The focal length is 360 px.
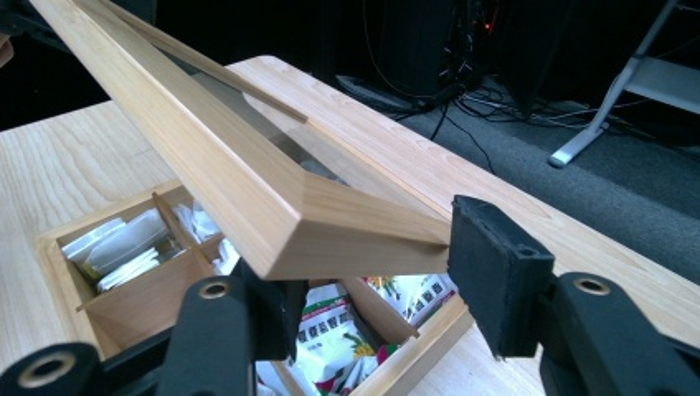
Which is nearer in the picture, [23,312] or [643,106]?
[23,312]

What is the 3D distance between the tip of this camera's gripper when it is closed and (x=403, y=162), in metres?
0.344

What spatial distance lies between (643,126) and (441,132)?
3.307 feet

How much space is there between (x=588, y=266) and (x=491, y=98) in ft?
5.884

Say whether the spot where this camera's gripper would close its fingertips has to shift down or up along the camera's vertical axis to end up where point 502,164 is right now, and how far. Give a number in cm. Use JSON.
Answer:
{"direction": "up", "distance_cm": 15.2}

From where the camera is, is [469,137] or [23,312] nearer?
[23,312]

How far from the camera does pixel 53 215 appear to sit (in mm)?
357

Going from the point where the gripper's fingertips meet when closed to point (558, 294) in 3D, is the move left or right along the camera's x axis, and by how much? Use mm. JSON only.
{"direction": "right", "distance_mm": 30}

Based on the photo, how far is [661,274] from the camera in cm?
34.0

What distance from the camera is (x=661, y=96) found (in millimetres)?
1469

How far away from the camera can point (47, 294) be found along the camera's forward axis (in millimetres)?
294

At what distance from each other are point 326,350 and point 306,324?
0.019m

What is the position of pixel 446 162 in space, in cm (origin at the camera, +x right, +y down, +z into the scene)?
(12.2, -4.5, 45.1)

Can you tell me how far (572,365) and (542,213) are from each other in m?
0.373

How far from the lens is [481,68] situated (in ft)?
6.438

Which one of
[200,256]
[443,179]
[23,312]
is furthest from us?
[443,179]

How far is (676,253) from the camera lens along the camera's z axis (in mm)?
1224

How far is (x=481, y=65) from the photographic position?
6.427 ft

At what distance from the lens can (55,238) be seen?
24.3cm

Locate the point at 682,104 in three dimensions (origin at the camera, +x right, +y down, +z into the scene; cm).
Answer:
(134.2, -37.6, 143.7)

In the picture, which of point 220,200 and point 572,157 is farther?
point 572,157

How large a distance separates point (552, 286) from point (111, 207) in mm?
294

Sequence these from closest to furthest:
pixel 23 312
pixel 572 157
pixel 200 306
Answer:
pixel 200 306 → pixel 23 312 → pixel 572 157

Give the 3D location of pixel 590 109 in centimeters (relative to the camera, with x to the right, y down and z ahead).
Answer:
(121.4, -44.5, 179.5)

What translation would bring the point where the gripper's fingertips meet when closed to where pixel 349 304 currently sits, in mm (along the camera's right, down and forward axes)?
(-9, 66, 132)

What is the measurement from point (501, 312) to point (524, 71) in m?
1.850

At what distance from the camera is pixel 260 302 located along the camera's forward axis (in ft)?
0.233
